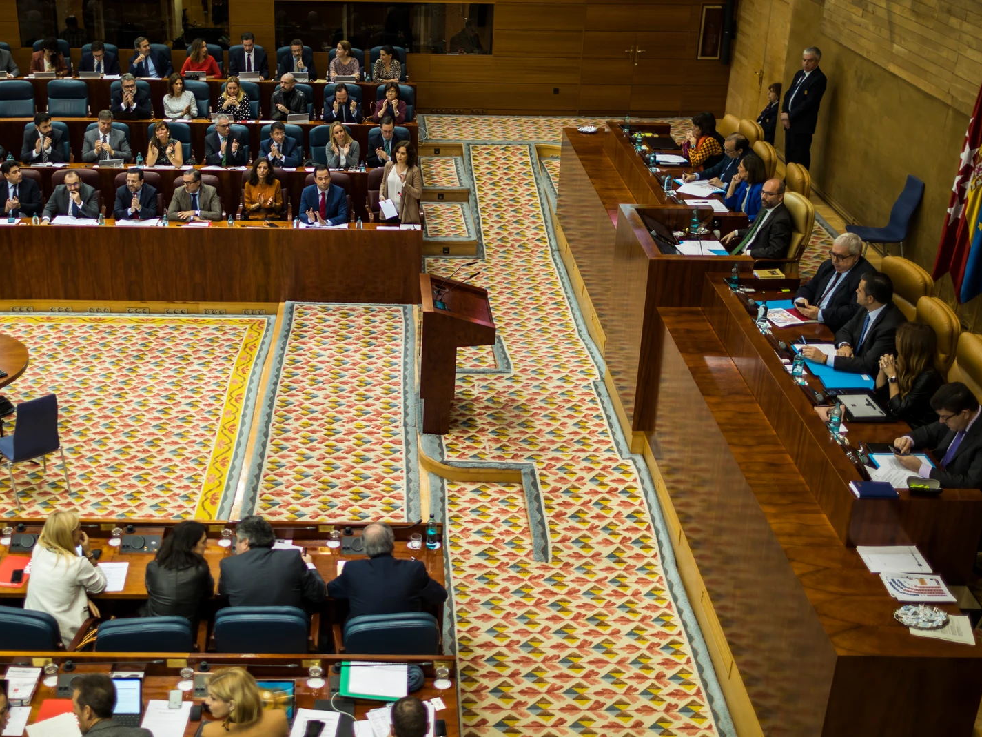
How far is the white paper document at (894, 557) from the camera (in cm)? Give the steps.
Opposite edges: (856, 547), (932, 571)
Physical size ≈ 35.7 cm
Apparent size = √((932 − 856)² + (571 − 547)²) = 80 px
Focal length ≈ 1130 px
Depth = focal length × physical size ÷ apparent size = 1130 × 35.7 ÷ 80 = 504.3 cm
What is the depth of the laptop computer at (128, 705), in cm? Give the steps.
Opposite edges: (127, 677), (127, 726)
Physical size ≈ 20.9 cm
Apparent size = 726 − 677 = 49 px
Depth = focal length × physical size ÷ apparent size = 1130 × 20.9 ÷ 49 = 482.0 cm
